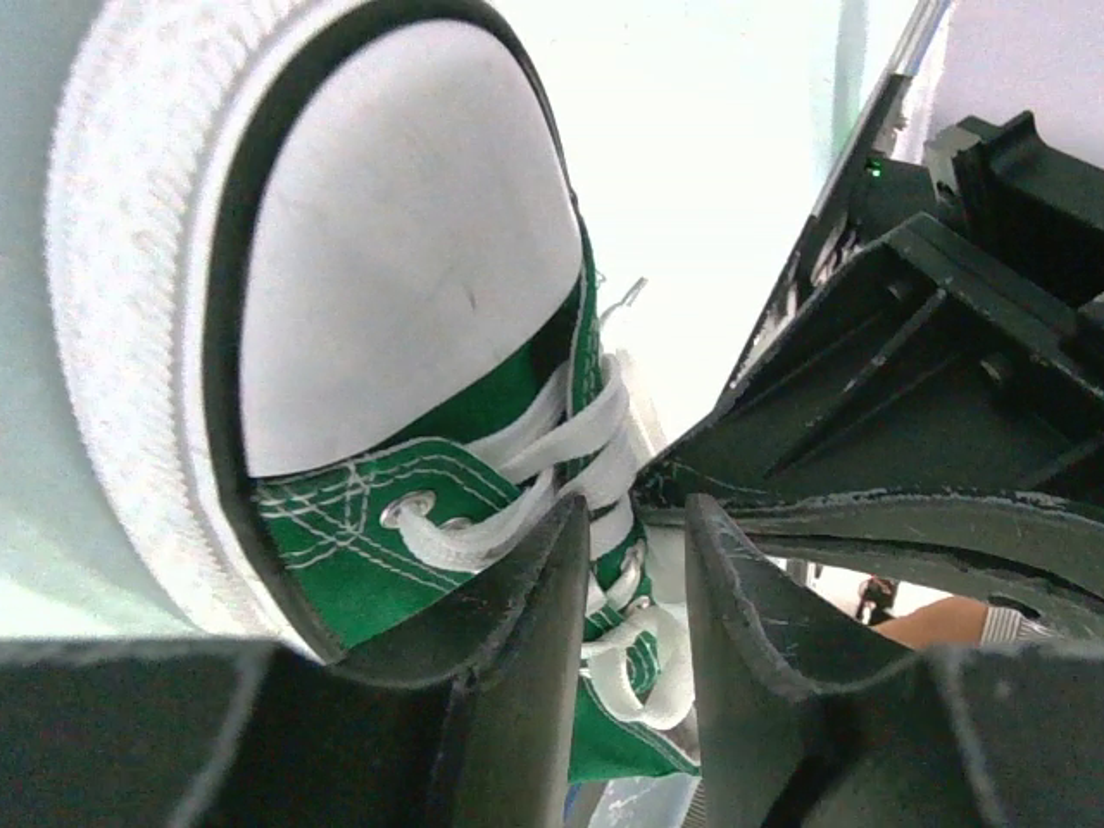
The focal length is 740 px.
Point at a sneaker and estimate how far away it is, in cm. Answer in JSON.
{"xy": [347, 387], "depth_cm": 9.8}
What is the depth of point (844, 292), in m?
0.158
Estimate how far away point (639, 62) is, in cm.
21.3
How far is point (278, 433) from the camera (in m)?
0.096
